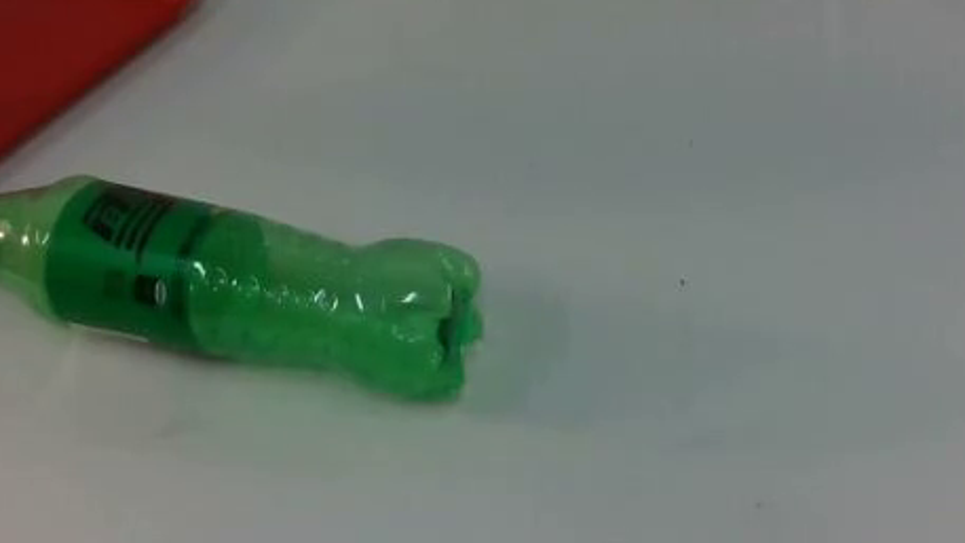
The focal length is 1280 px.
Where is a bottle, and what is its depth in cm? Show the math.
Location: (182, 273)
Edges: (173, 346), (201, 203)
Span in pixels = √((201 − 173)² + (346 − 203)²) = 146 px
Actual span ≈ 5.5 cm
Depth = focal length × actual span ÷ span in pixels = 1280 × 5.5 ÷ 146 = 48.2 cm
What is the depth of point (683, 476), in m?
0.465
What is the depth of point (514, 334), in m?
0.513
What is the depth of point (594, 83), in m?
0.616
